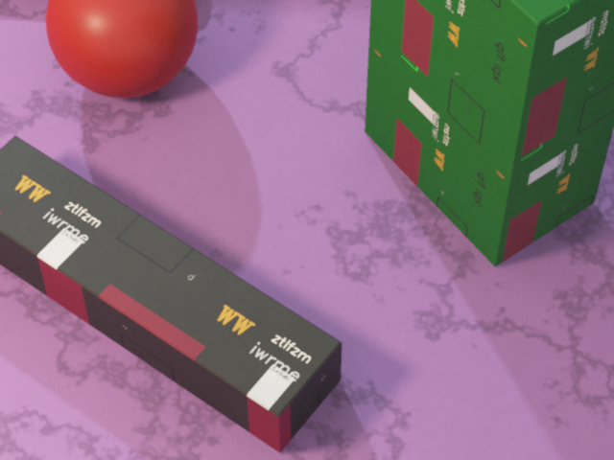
Tell me how far it is between the box at (162, 298) and the spot at pixel (241, 93).
1) 6.1 inches
2) 11.1 inches
3) 20.2 inches
4) 36.7 inches
1
Taking depth into account, what's the distance between the spot at pixel (104, 447) and the spot at pixel (241, 301)?
1) 3.5 inches
2) 7.0 inches
3) 2.4 inches
4) 5.0 inches
1
What's the depth to the spot at pixel (78, 55)?
1) 53.5 inches
2) 30.4 inches
3) 94.3 inches
4) 17.2 inches
2
For the log: distance between the spot at pixel (188, 5) and the spot at pixel (59, 191)?
1) 1.5 inches
2) 4.6 inches
3) 2.6 inches
4) 0.8 inches
2
Camera distance of the spot at pixel (241, 301)?
1) 15.1 inches
2) 93.7 inches
3) 27.7 inches
4) 50.9 inches
3
How far away does the box at (162, 298) sit from the point where this was shot?
1) 43.2 inches
2) 27.7 inches
2
I want to know how far the spot at pixel (78, 55) is from the spot at pixel (210, 367).
1) 31.6 inches
2) 7.2 inches
3) 15.0 inches
2
